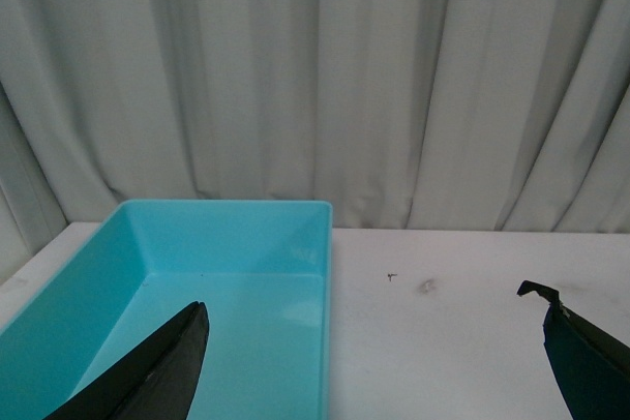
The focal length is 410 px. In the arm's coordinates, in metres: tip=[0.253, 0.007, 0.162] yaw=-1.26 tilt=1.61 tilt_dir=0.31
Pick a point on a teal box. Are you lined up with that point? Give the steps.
Teal box: at (326, 274)
Where the gripper would land, going straight down: below the image
Offset right in the image ≈ -0.009 m
Offset up in the image ≈ 0.243 m
Image right, in the arm's axes = (cos(yaw), sin(yaw)) = (cos(-1.26), sin(-1.26)) = (0.306, -0.952)
Image up, in the arm's axes = (-sin(yaw), cos(yaw)) = (0.952, 0.306)
Move = offset right · image right + offset up · image up = -0.009 · (0.306, -0.952) + 0.243 · (0.952, 0.306) = (0.229, 0.083) m
Target = tip + move = (0.253, 0.007) + (0.229, 0.083) = (0.482, 0.090) m
Length of the move = √(0.229² + 0.083²) = 0.244 m
Lined up (within 0.02 m)? 0.244 ≥ 0.02, so no
